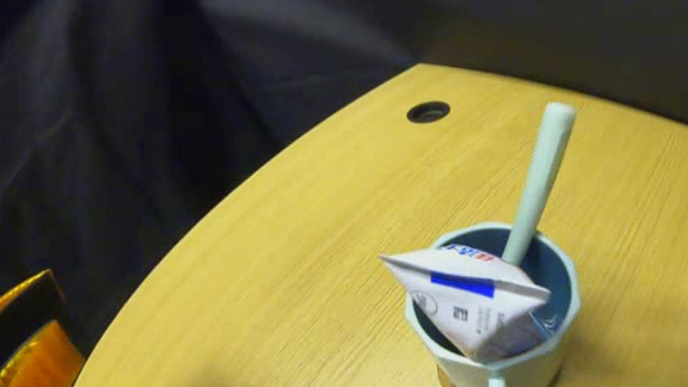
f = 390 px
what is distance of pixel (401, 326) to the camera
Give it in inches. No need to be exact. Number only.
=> 10
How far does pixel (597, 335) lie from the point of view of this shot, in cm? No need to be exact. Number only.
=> 19
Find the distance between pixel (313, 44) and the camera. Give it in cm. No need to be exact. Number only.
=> 67
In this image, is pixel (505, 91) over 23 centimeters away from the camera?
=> yes
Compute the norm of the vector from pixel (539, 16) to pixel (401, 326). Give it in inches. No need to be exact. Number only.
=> 16
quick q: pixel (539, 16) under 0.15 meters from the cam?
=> no
